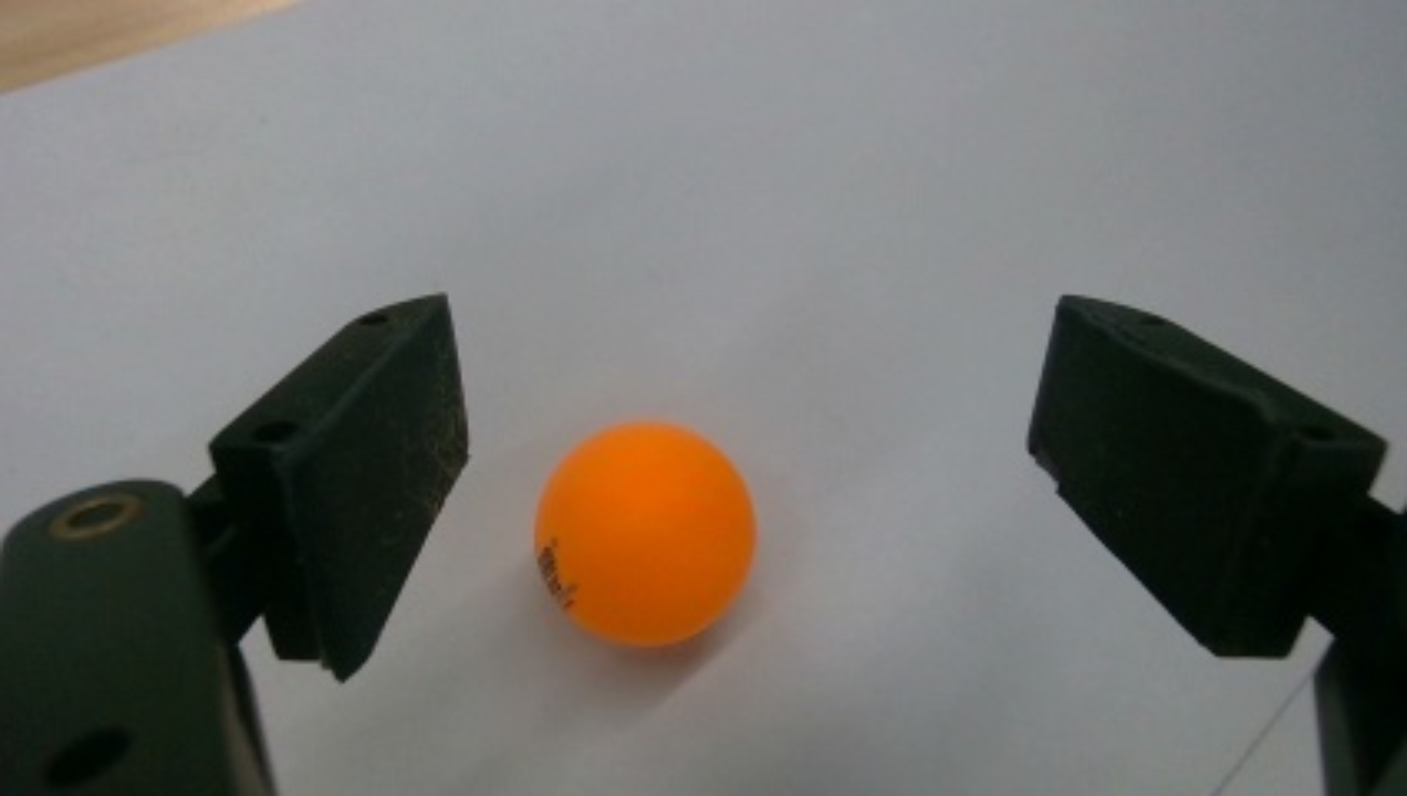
(1) is the orange ball over 9 centimeters wide
Format: JSON
Solution: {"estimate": false}
(2) What's the depth of the orange ball in this frame? (Unit: cm) Format: JSON
Solution: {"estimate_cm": 11.7}
